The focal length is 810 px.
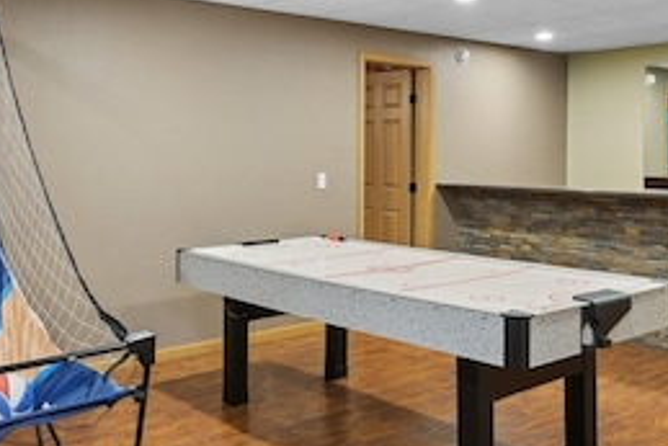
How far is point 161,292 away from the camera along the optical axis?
5.12 meters

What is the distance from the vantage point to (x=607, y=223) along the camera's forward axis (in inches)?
237

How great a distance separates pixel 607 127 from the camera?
8.06 m

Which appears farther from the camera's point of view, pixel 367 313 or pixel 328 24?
pixel 328 24

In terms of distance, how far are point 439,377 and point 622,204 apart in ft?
6.55

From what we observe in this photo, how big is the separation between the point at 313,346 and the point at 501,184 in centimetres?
248

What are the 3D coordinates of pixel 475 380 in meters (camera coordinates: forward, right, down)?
(3.12, 0.51, 0.57)

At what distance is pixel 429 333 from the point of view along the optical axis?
303cm

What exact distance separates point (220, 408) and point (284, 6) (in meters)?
2.71

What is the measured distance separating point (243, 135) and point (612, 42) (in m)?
3.77

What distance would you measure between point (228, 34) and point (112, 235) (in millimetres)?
1588

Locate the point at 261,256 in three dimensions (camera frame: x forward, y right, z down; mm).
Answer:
(4330, -400, 170)

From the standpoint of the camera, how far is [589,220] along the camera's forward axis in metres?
6.12

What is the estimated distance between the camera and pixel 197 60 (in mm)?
5212

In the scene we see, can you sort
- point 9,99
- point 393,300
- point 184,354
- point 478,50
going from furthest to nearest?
point 478,50
point 184,354
point 9,99
point 393,300

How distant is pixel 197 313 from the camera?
5.31m

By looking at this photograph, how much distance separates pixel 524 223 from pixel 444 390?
7.62 ft

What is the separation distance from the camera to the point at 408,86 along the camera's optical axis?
694 centimetres

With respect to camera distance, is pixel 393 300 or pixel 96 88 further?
pixel 96 88

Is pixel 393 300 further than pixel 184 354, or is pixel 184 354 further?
pixel 184 354

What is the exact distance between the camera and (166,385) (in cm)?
469

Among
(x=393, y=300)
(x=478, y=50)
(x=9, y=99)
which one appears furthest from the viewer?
(x=478, y=50)

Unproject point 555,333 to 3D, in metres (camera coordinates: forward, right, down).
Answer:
(2.88, 0.74, 0.37)
